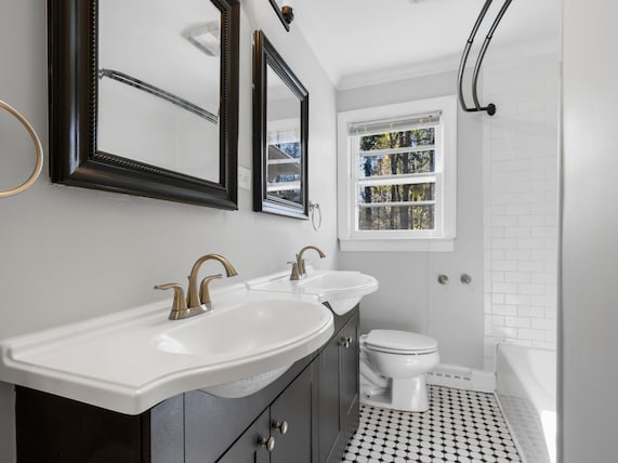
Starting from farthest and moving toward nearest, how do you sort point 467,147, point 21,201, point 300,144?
point 467,147
point 300,144
point 21,201

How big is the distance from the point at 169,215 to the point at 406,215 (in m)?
2.12

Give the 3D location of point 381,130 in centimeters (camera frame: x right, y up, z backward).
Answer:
(61, 85, -278)

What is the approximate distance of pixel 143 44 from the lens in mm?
930

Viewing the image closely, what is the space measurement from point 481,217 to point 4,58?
2.68 meters

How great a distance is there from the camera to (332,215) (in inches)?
109

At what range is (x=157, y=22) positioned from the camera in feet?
3.23

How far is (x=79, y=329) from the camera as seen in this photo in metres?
0.72

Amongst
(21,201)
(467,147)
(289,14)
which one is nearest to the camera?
(21,201)

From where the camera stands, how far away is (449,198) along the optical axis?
2.56m

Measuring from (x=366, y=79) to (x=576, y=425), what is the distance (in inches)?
103

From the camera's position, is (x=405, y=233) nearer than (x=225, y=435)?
No

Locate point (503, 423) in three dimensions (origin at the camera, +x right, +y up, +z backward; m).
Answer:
(1.20, -1.19, -2.07)

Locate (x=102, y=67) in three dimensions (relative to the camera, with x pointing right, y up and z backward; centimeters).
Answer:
(-51, 41, -79)

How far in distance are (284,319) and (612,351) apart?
0.77m

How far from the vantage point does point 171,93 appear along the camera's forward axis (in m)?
1.04

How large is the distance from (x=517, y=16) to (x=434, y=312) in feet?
6.77

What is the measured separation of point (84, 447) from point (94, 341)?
0.22 meters

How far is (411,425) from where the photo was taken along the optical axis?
203cm

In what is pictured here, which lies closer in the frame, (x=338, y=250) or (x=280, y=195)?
(x=280, y=195)

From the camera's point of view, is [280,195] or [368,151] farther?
[368,151]

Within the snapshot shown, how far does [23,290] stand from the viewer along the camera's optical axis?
0.64 m

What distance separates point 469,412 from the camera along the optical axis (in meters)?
2.20
